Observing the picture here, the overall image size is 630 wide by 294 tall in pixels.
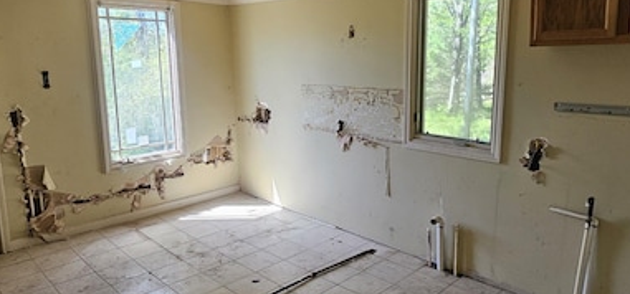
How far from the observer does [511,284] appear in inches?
127

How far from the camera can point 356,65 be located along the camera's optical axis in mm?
3936

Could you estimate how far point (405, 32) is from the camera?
11.5 feet

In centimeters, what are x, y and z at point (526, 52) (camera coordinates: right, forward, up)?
(141, 288, 64)

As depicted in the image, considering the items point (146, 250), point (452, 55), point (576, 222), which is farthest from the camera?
point (146, 250)

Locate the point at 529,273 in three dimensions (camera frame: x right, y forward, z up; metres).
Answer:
(1.51, 3.10, -0.89)

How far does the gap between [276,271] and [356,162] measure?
1.27 meters

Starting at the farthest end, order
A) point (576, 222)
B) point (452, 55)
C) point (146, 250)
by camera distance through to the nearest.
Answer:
point (146, 250) → point (452, 55) → point (576, 222)

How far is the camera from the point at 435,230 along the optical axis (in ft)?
11.6

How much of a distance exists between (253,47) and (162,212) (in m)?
2.15

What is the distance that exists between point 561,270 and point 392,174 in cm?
144

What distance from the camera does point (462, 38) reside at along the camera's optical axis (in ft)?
10.7

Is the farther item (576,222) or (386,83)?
(386,83)

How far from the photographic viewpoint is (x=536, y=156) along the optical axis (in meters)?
2.89

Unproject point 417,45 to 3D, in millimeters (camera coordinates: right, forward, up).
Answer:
(824, 3476, 824)

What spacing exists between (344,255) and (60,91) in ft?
9.86

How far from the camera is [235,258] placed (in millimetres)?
3778

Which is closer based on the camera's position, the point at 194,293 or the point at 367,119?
the point at 194,293

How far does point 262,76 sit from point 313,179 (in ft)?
4.38

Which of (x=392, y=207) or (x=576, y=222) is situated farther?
(x=392, y=207)

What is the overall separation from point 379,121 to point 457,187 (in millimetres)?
886

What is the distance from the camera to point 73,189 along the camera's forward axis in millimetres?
4161

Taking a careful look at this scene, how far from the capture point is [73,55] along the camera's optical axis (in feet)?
13.0
